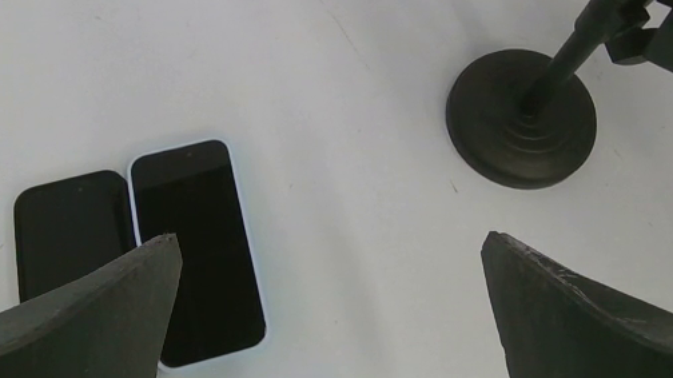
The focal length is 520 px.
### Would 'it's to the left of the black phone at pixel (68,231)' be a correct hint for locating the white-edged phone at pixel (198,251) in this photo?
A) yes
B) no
B) no

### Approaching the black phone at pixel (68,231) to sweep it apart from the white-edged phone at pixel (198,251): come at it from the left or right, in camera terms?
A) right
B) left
A) right

